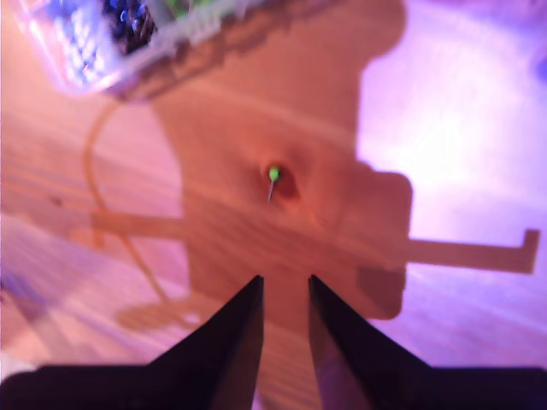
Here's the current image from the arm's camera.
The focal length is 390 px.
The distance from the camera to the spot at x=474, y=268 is 0.150 metres.
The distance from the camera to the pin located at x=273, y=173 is 0.157 metres.
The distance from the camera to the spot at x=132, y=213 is 0.177 metres.
